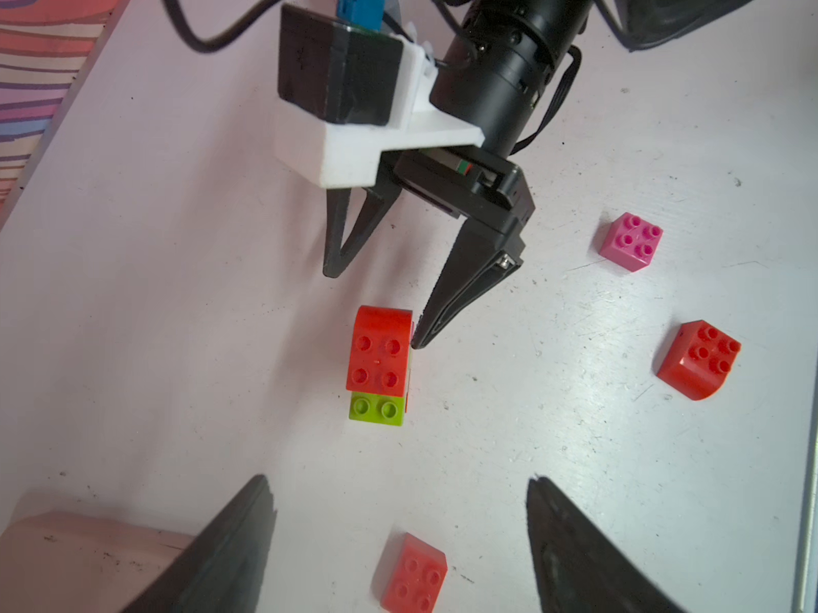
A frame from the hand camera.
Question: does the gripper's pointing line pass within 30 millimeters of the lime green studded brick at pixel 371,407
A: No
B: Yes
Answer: A: No

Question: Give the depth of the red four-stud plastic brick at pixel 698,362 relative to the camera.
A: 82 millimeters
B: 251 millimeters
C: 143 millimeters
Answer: B: 251 millimeters

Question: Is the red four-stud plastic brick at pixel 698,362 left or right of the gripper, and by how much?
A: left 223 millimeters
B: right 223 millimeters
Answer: B: right 223 millimeters

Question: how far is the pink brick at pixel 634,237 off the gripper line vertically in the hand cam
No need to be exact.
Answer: Up 9 millimeters

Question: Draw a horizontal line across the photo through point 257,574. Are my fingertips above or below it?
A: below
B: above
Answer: B: above

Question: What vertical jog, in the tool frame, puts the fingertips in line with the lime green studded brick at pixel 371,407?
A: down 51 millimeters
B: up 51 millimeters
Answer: A: down 51 millimeters

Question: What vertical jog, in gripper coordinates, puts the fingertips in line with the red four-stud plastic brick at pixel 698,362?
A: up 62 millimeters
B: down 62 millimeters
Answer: B: down 62 millimeters

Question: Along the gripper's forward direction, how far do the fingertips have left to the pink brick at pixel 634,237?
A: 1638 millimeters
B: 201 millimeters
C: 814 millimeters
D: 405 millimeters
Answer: B: 201 millimeters

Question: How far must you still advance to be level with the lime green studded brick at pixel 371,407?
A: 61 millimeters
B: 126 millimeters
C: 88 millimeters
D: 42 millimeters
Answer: C: 88 millimeters

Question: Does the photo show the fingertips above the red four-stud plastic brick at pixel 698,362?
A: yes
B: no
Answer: B: no

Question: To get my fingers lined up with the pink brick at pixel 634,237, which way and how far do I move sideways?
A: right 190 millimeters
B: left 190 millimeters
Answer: A: right 190 millimeters

